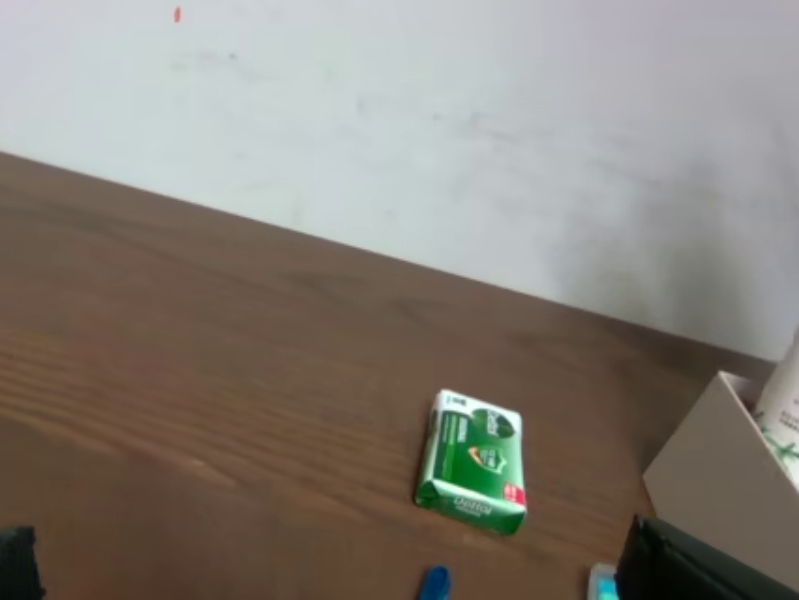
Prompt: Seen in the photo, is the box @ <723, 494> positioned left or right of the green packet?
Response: Right

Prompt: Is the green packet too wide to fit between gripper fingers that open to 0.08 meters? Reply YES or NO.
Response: NO

